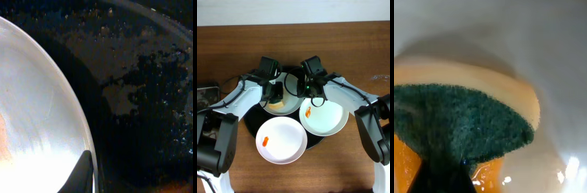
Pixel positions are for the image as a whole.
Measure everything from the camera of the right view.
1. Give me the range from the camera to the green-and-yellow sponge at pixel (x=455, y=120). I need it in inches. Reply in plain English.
The green-and-yellow sponge at pixel (x=455, y=120) appears at a camera distance of 3.9 inches.
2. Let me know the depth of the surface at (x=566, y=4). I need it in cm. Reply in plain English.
The distance from the camera to the surface at (x=566, y=4) is 11.3 centimeters.
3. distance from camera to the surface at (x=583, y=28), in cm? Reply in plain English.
From the lens, the surface at (x=583, y=28) is about 11.9 centimeters away.
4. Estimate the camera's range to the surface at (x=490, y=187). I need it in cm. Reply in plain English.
Relative to the camera, the surface at (x=490, y=187) sits at a depth of 11.5 centimeters.
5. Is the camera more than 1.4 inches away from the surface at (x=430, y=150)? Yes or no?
yes
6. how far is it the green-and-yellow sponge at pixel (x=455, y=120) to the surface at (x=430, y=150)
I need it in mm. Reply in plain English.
The actual distance between the green-and-yellow sponge at pixel (x=455, y=120) and the surface at (x=430, y=150) is close to 16 millimeters.
